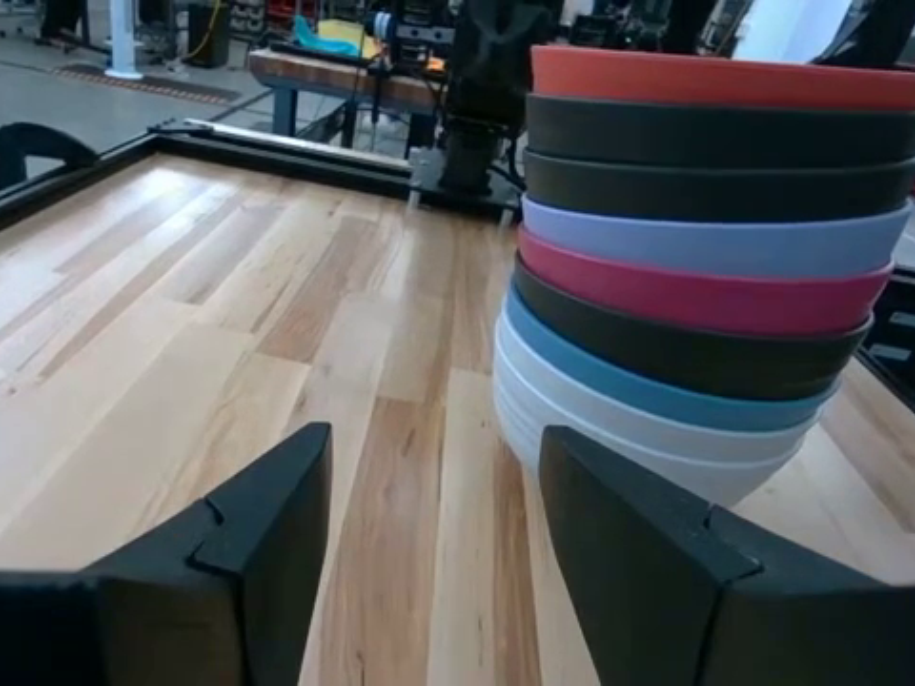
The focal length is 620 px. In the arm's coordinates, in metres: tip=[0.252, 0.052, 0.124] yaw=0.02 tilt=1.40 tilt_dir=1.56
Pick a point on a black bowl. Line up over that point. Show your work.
Black bowl: pixel (753, 368)
Going straight down, the gripper lands: below the picture
Error right in the picture: about 0.125 m
Error up in the picture: about 0.102 m
Picture right, in the arm's axes = (cos(yaw), sin(yaw)) = (cos(0.02), sin(0.02)) = (1.000, 0.020)
Picture up, in the arm's axes = (-sin(yaw), cos(yaw)) = (-0.020, 1.000)
Move = error right * picture right + error up * picture up = 0.125 * (1.000, 0.020) + 0.102 * (-0.020, 1.000) = (0.123, 0.104) m
Goal = tip + move = (0.252, 0.052) + (0.123, 0.104) = (0.375, 0.156) m
Length of the move = sqrt(0.123^2 + 0.104^2) = 0.161 m
Lined up already (within 0.02 m)? 0.161 >= 0.02, so no
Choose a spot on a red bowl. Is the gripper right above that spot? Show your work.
Red bowl: pixel (702, 302)
Going straight down, the gripper lands: below the picture
Error right in the picture: about 0.100 m
Error up in the picture: about 0.108 m
Picture right, in the arm's axes = (cos(yaw), sin(yaw)) = (cos(0.02), sin(0.02)) = (1.000, 0.020)
Picture up, in the arm's axes = (-sin(yaw), cos(yaw)) = (-0.020, 1.000)
Move = error right * picture right + error up * picture up = 0.100 * (1.000, 0.020) + 0.108 * (-0.020, 1.000) = (0.098, 0.110) m
Goal = tip + move = (0.252, 0.052) + (0.098, 0.110) = (0.350, 0.162) m
Length of the move = sqrt(0.098^2 + 0.110^2) = 0.147 m
Lined up (within 0.02 m)? 0.147 >= 0.02, so no
